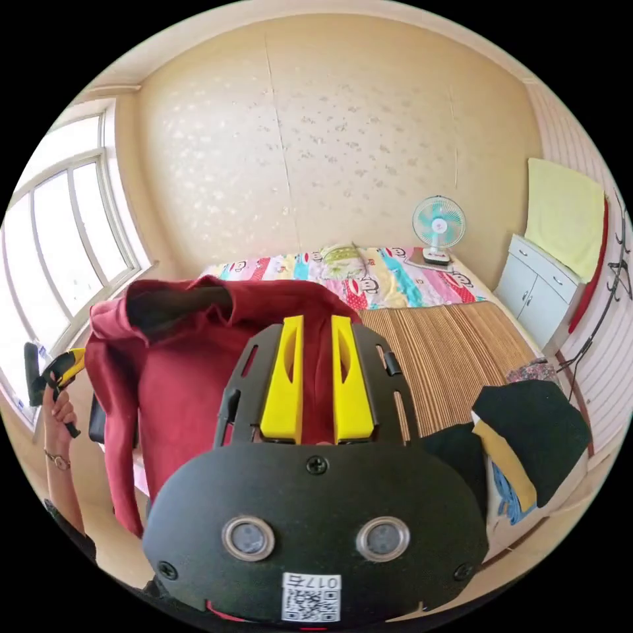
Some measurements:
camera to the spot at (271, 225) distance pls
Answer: roughly 1.5 m
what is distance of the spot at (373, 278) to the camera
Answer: roughly 1.2 m
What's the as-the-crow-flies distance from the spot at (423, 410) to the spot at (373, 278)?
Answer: roughly 0.9 m
